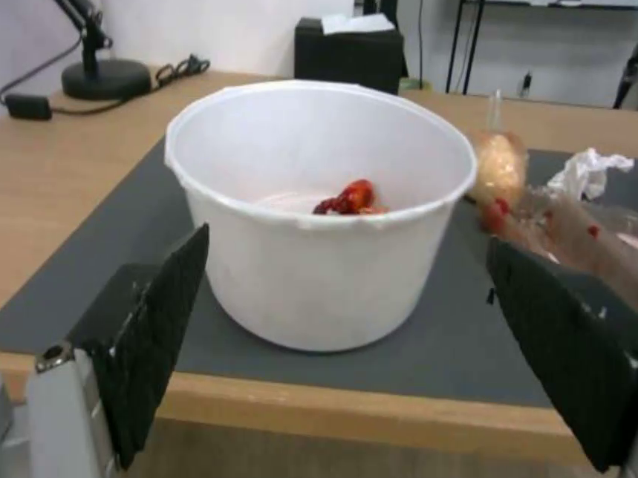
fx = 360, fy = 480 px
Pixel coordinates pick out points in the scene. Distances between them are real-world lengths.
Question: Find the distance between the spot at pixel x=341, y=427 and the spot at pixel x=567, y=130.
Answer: Roughly 675 mm.

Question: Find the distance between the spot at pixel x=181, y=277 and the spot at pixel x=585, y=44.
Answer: Roughly 3636 mm.

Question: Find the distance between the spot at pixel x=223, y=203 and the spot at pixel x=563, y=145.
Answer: Roughly 632 mm.

